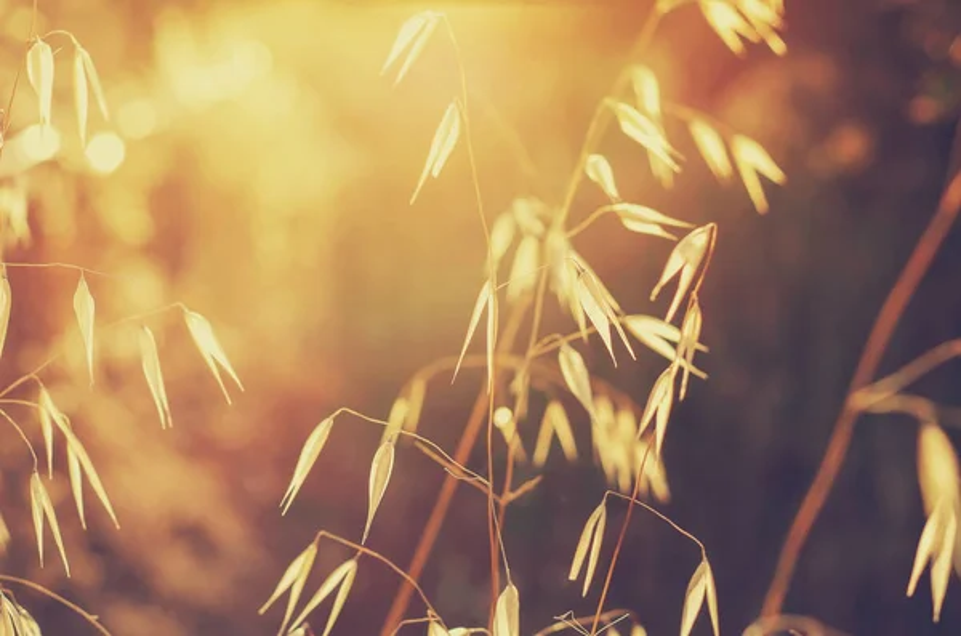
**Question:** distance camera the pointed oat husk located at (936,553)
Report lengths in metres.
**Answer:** roughly 0.265 metres

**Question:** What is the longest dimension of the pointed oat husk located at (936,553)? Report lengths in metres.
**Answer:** roughly 0.023 metres

